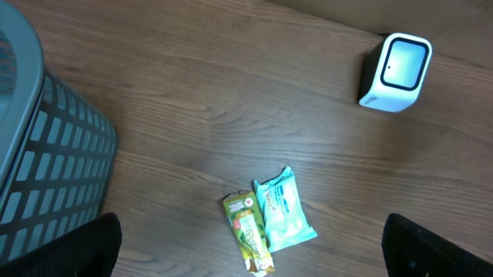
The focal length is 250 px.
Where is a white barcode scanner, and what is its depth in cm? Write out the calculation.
Position in the image: (397, 58)
Edges: (382, 109), (405, 34)
Size in the image = √((405 − 382)² + (109 − 34)²) = 78 px
Physical size ≈ 13.6 cm
Distance from the camera = focal length × physical size / size in the image = 250 × 13.6 / 78 = 43.6 cm
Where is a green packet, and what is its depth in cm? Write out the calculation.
Position in the image: (240, 204)
Edges: (235, 239), (264, 228)
Size in the image = √((264 − 235)² + (239 − 228)²) = 31 px
Physical size ≈ 5.1 cm
Distance from the camera = focal length × physical size / size in the image = 250 × 5.1 / 31 = 41.1 cm
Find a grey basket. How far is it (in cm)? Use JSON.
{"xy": [58, 142], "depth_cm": 25.4}
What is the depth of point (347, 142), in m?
0.489
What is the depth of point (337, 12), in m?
0.504
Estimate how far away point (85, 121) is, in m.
0.300
